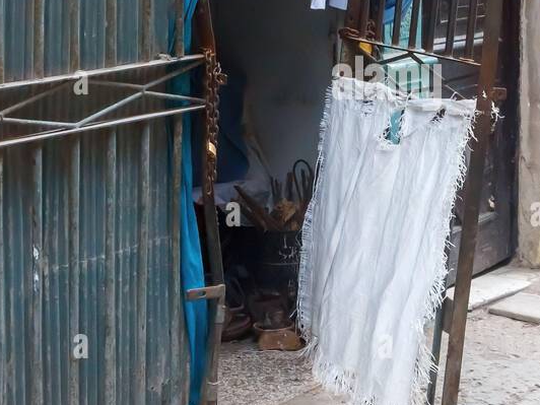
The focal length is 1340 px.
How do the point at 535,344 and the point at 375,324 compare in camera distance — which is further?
the point at 535,344

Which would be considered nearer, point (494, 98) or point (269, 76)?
point (494, 98)

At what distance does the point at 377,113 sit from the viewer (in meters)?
5.18

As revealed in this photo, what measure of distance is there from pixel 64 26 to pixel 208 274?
6.30 feet

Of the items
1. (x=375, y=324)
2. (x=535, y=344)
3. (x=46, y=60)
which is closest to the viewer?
(x=46, y=60)

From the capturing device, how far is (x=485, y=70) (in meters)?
4.54

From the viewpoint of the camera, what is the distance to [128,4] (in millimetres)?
4541

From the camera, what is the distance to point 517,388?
5.64 meters

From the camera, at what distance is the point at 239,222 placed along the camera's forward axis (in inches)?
254

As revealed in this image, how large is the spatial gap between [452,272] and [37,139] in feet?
9.90

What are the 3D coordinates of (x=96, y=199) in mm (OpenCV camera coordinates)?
(-578, -12, 4562)

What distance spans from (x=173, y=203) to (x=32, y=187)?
622mm

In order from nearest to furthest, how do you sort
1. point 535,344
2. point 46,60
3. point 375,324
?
point 46,60
point 375,324
point 535,344

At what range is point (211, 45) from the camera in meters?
4.82

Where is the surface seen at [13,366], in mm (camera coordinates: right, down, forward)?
(-809, 519, 4367)

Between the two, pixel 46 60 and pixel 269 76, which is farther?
pixel 269 76

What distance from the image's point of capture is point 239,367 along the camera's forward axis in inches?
235

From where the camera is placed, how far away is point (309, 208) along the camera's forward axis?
577cm

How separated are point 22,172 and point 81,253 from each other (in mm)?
372

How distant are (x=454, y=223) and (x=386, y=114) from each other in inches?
66.8

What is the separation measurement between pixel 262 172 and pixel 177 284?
196 centimetres

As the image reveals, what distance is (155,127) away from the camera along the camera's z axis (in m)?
4.72

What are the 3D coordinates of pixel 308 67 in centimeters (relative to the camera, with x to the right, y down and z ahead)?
(18, -65, 646)
